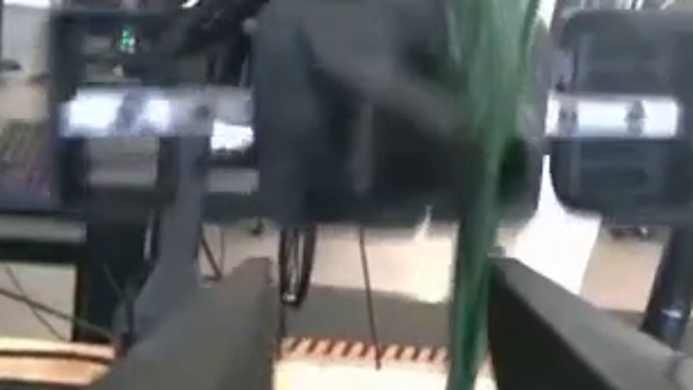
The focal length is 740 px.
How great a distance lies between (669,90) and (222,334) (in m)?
0.17

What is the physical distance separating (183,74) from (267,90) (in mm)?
28

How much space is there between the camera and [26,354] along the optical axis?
2.540ft

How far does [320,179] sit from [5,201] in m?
0.92

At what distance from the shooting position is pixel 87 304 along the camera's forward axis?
0.99m

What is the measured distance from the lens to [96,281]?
0.99 meters

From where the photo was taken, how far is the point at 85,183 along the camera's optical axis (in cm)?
19.0

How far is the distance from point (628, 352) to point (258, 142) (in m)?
0.13

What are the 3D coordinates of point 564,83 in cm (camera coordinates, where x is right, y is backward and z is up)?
(5.8, -20.0, 3.0)

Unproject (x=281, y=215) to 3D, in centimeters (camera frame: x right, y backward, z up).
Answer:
(-1.7, -19.1, -0.5)

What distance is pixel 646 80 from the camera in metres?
0.21

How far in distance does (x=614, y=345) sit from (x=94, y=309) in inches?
39.14

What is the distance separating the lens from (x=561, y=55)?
0.20 meters

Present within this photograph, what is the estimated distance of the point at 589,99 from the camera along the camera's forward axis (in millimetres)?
203

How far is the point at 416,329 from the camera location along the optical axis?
3.03 metres

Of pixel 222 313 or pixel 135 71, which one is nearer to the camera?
pixel 222 313

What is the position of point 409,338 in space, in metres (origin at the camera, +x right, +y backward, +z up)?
(0.242, -2.948, -0.564)

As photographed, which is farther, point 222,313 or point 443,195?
point 443,195

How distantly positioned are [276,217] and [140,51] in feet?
0.19

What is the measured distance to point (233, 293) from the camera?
92 millimetres

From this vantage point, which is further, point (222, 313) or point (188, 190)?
point (188, 190)
